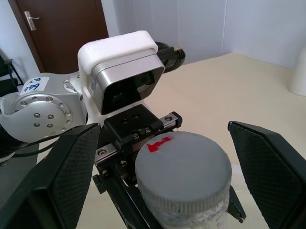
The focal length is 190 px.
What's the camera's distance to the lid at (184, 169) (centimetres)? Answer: approximately 8.4 cm
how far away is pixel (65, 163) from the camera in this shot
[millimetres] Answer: approximately 63 mm
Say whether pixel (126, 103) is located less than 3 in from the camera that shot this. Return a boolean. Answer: false
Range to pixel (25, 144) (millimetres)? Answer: approximately 214 mm
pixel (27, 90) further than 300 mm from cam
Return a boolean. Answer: false
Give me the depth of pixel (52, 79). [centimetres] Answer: approximately 20.1 cm
